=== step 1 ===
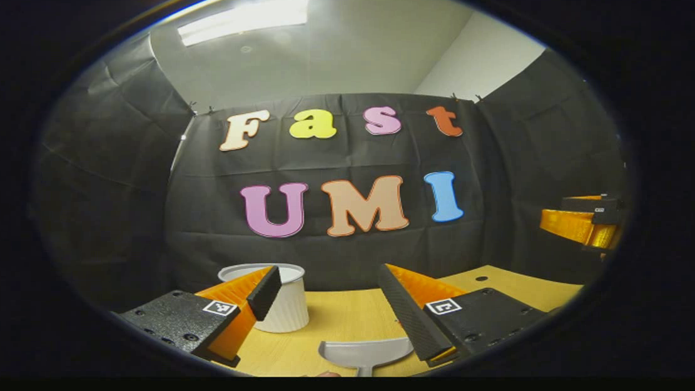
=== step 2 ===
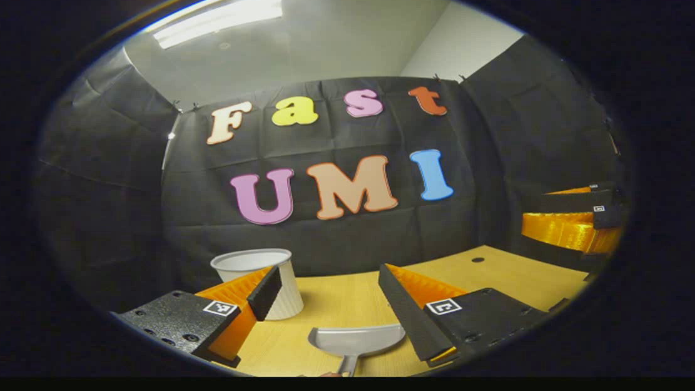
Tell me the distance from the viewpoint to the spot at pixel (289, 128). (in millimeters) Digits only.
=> 987
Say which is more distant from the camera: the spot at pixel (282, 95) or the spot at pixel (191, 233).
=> spot at pixel (282, 95)
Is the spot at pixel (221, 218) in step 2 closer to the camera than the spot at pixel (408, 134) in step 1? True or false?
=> true
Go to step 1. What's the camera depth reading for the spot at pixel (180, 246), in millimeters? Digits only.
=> 800
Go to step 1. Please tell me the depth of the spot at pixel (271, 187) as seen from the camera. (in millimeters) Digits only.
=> 944
